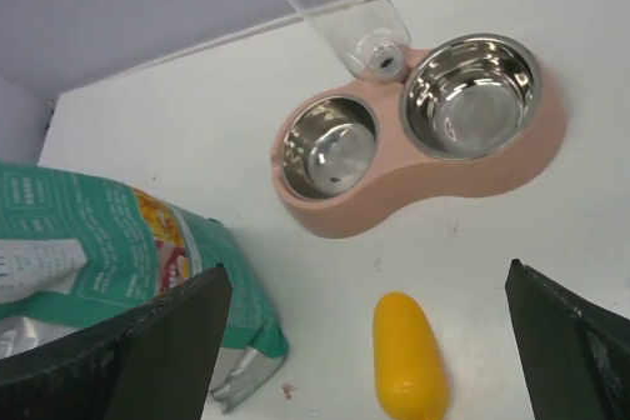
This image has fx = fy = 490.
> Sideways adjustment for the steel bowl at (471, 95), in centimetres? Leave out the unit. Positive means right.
9.1
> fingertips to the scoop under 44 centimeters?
Yes
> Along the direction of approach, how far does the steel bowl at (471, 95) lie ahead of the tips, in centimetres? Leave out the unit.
31.2
